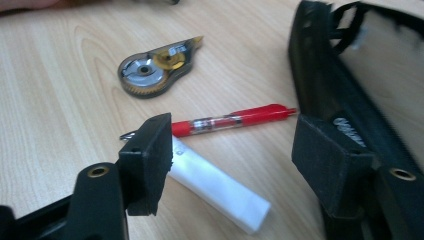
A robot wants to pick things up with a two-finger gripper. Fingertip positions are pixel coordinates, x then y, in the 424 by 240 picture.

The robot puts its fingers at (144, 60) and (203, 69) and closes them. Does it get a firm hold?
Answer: No

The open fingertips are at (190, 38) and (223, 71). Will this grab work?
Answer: No

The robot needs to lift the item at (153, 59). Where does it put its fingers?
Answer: [[162, 44], [194, 88]]

